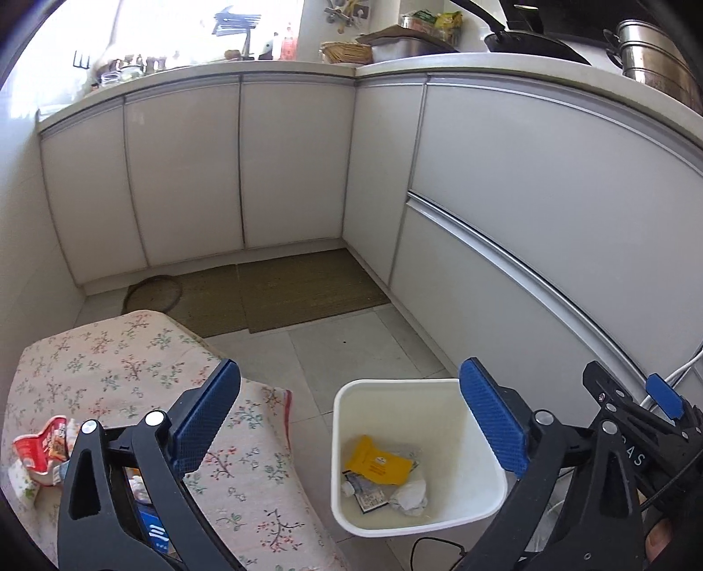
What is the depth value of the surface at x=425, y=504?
373 mm.
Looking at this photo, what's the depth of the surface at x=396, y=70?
538 mm.
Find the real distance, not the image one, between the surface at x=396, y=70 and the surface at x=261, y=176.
554 mm.
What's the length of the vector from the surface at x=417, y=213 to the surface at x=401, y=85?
364 mm.
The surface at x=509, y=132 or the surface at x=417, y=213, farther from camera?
The surface at x=417, y=213.
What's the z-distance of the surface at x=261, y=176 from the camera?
832 mm.
